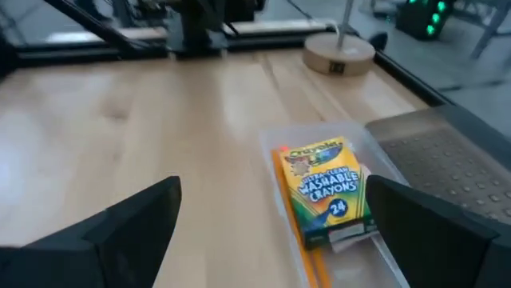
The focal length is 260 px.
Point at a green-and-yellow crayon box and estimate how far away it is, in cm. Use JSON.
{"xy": [325, 173], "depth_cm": 24.6}
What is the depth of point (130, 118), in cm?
37.3
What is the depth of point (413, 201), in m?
0.08
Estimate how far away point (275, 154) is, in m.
0.32
